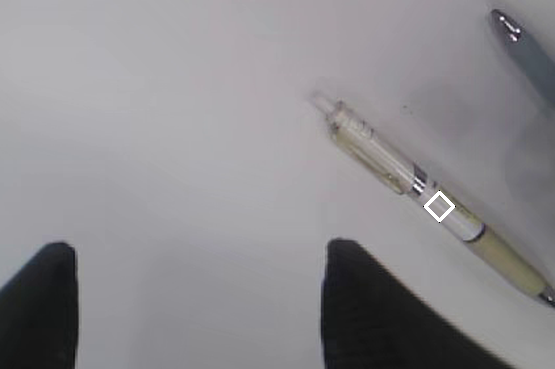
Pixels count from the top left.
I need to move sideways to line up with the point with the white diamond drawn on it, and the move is 11 centimetres to the right.
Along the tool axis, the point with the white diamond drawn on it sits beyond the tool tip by 15 centimetres.
